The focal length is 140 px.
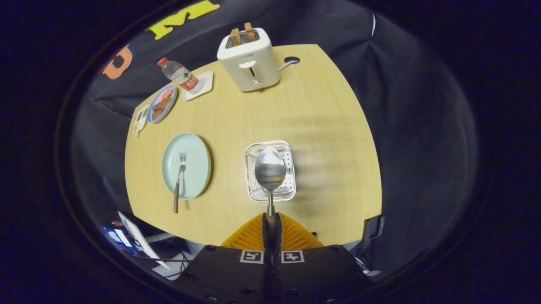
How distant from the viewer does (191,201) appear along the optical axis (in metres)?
0.326

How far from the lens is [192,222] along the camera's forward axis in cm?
31.6

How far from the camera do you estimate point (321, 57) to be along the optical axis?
1.132ft

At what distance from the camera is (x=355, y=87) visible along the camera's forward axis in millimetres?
423

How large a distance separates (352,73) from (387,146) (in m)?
0.422

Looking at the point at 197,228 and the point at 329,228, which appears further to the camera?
the point at 197,228

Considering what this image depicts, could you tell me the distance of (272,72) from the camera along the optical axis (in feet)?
0.911

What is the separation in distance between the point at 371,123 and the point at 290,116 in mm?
294

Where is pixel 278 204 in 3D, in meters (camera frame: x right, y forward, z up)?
(0.009, 0.293, -0.131)

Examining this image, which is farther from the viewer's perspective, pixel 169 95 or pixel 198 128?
pixel 169 95

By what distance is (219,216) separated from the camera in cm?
30.8

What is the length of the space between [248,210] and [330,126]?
0.313m

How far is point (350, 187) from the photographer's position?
28.1 centimetres

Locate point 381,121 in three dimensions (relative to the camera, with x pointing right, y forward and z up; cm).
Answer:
(39.2, 36.8, 13.9)

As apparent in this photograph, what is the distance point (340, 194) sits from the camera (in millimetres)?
282

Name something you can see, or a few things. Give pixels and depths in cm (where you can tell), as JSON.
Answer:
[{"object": "square wire cutlery holder", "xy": [250, 153]}, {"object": "polished steel spoon", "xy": [270, 171]}, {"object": "pale green plate", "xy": [198, 154], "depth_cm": 34.0}]

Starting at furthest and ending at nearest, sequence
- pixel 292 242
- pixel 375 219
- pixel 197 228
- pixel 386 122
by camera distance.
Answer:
pixel 386 122
pixel 197 228
pixel 375 219
pixel 292 242

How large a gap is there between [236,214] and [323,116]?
0.361m
